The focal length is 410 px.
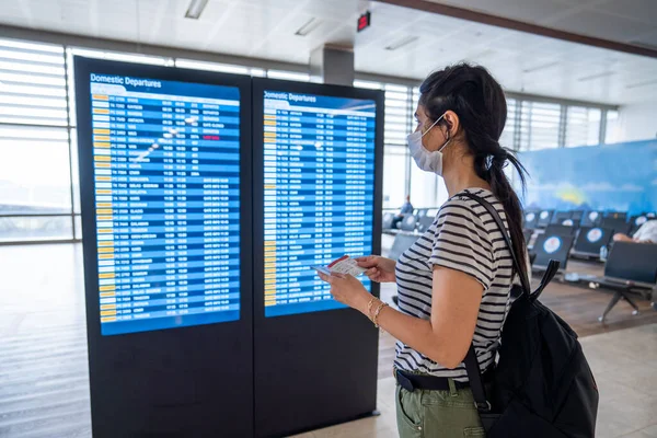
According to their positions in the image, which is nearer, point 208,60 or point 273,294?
point 273,294

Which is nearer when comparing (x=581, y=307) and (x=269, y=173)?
(x=269, y=173)

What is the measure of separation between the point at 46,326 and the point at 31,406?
1.88 metres

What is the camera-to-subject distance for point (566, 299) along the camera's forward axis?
5852 millimetres

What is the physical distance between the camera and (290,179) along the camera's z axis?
7.29ft

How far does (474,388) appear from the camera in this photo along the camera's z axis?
1.09 metres

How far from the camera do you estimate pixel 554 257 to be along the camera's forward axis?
632 cm

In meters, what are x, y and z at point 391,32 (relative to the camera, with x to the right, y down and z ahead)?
(1.28, -3.79, 8.27)

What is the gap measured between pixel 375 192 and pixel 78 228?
1057 cm

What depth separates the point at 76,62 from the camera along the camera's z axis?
5.67ft

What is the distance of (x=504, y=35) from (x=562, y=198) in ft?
21.1

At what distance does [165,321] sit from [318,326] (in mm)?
833

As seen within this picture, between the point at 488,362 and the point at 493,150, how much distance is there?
0.59 m

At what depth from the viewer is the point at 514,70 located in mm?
11008

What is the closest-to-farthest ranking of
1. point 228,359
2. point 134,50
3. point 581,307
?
point 228,359, point 581,307, point 134,50

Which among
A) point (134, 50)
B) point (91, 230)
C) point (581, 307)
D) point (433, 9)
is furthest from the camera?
point (134, 50)

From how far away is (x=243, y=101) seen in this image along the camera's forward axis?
204cm

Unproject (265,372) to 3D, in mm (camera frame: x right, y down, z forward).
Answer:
(-345, 844, 2234)

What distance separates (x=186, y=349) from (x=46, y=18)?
879 centimetres

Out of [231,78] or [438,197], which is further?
[438,197]

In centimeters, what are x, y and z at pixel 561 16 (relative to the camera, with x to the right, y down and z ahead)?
(398, -345, 696)

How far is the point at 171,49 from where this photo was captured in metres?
9.48

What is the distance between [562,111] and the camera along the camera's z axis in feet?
50.5
